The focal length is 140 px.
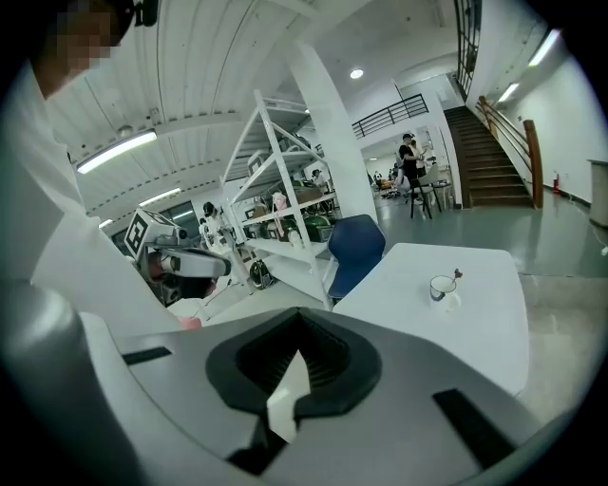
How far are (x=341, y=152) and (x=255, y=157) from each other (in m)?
0.878

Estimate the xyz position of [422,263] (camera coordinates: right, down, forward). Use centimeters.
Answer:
(55.8, 10.8, 55.6)

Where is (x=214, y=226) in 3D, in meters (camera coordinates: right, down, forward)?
(-1.558, -0.245, 2.279)

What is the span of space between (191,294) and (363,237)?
1101 millimetres

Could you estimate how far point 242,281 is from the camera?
2.061 m

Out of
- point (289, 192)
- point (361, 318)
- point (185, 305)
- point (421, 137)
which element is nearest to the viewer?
point (361, 318)

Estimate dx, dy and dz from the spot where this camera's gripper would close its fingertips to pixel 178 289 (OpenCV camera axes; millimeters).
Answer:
(-219, 35, 97)

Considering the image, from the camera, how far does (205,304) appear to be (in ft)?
7.066

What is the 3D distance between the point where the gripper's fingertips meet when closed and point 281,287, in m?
2.064

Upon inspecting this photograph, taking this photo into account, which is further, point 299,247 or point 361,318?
point 299,247

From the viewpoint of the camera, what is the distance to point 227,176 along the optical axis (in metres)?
2.104

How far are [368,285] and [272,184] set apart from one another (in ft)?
6.366

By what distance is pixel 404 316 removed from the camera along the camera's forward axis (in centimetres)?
37.5

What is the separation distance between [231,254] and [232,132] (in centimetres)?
257.4

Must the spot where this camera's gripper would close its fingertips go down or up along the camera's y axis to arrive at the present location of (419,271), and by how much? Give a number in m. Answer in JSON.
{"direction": "down", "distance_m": 0.082}

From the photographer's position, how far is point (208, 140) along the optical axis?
2359mm

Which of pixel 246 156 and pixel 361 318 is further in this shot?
pixel 246 156

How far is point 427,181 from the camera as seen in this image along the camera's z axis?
165.3 cm

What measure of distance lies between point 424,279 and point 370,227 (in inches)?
25.07

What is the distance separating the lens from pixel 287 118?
1159 mm

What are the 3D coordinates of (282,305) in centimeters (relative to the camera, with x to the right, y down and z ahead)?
(-24.9, 79.0, 165.0)

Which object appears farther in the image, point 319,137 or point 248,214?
point 248,214

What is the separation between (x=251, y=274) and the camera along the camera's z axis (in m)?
2.164

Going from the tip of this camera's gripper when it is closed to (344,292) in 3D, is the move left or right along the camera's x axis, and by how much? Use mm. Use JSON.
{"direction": "right", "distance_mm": 287}

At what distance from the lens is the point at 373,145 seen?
5.616 m

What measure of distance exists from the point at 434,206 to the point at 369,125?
5.483m

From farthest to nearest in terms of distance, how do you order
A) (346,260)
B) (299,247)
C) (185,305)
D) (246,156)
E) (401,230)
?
1. (185,305)
2. (401,230)
3. (246,156)
4. (299,247)
5. (346,260)
